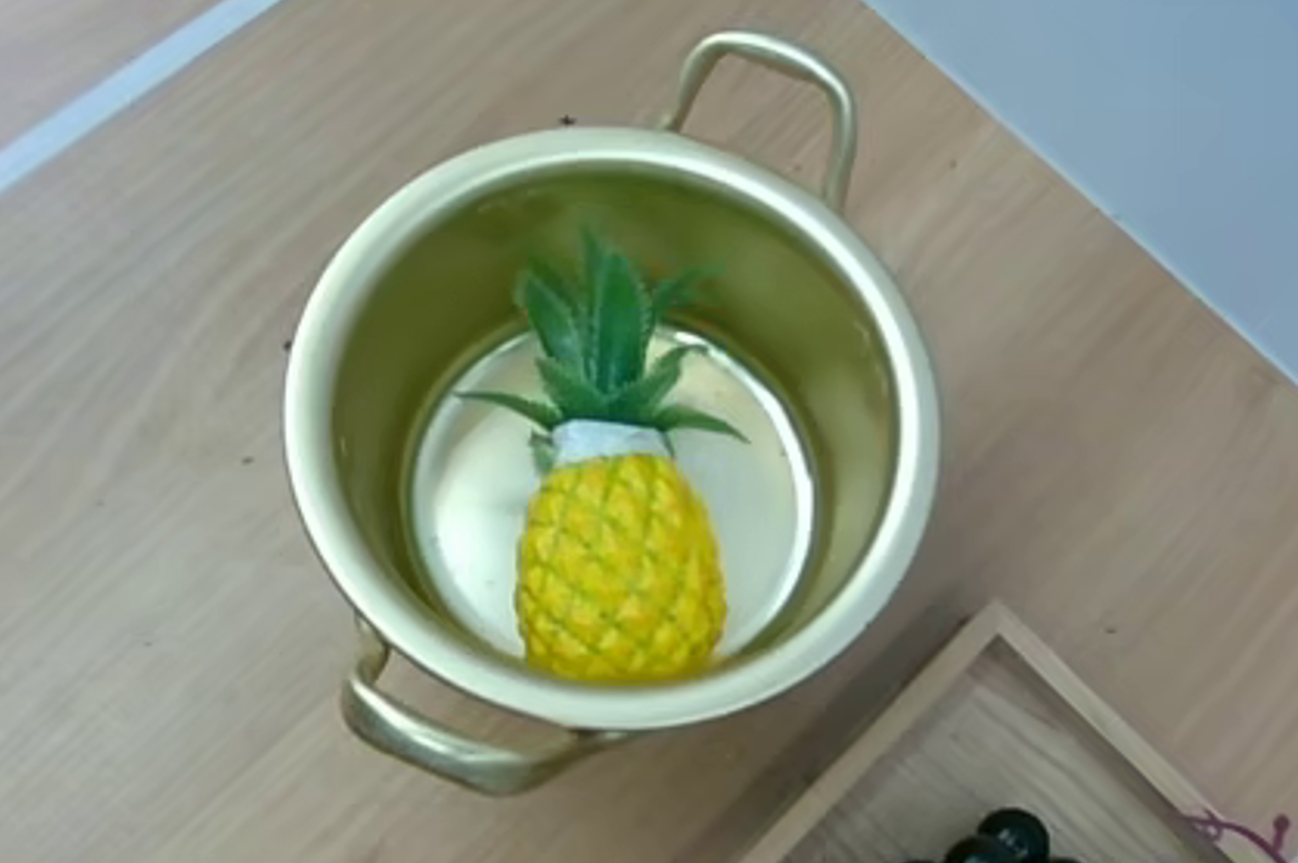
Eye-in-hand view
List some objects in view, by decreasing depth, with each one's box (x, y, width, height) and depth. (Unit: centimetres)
- gold metal pot: [283, 31, 658, 764], 35.7 cm
- yellow toy pineapple: [463, 233, 276, 450], 30.8 cm

